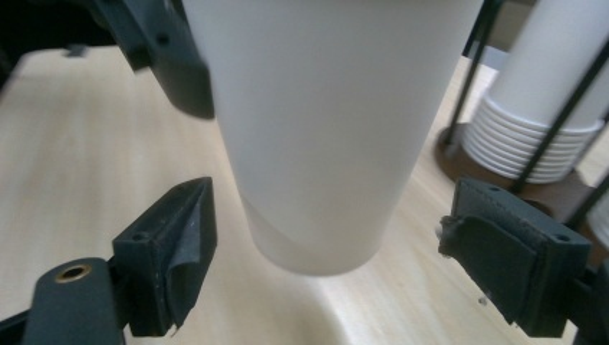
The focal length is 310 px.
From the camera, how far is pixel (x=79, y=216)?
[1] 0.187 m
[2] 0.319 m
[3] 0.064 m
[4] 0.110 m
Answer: 1
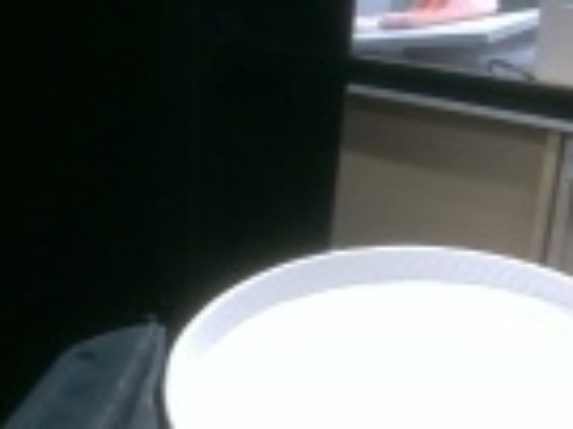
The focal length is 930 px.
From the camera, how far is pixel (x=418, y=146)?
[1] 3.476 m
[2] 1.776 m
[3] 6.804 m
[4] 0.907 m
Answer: 2
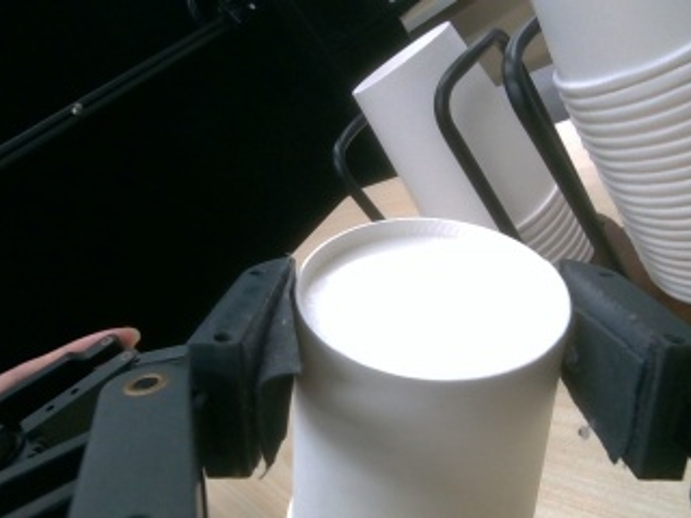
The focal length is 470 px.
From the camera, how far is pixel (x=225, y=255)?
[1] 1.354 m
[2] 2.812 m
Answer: 1
